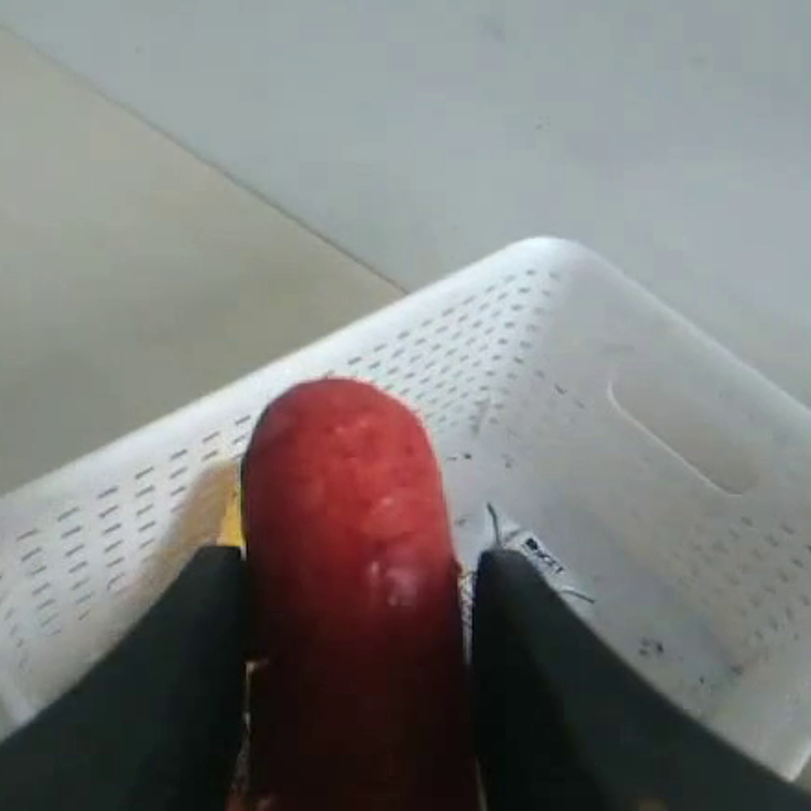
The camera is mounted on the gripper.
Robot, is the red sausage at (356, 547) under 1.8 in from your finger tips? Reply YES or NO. YES
